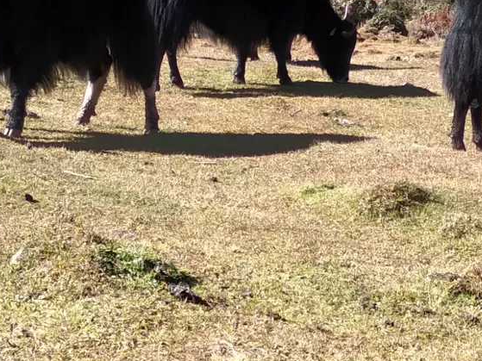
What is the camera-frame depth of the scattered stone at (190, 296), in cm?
432.4
